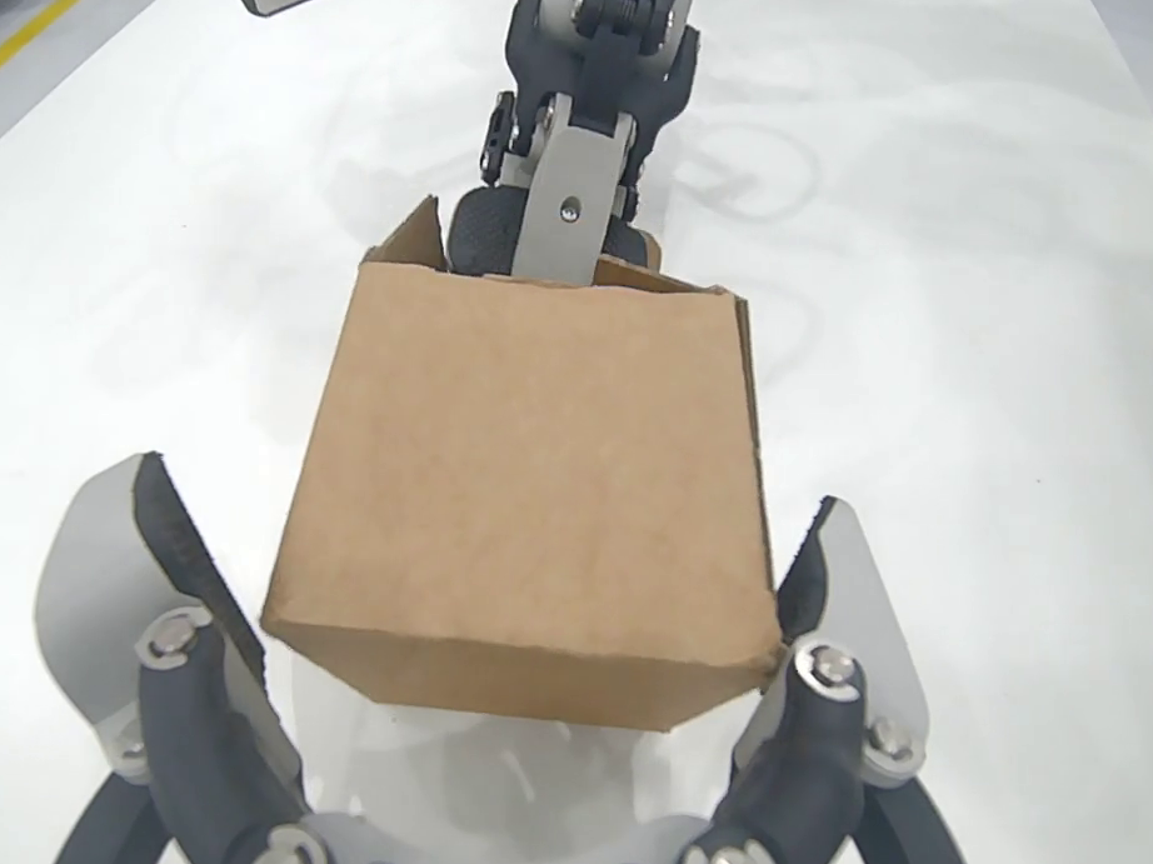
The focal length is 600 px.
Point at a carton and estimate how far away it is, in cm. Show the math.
Pixel: (523, 504)
Edge pixels: (303, 463), (763, 511)
Span in the image = √((763 - 303)² + (511 - 463)²) = 462 px
Real span ≈ 8.1 cm
Depth = focal length · real span / span in the image = 600 · 8.1 / 462 = 10.5 cm
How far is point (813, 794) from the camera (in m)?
0.066
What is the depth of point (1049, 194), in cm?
27.1
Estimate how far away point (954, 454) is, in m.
0.203
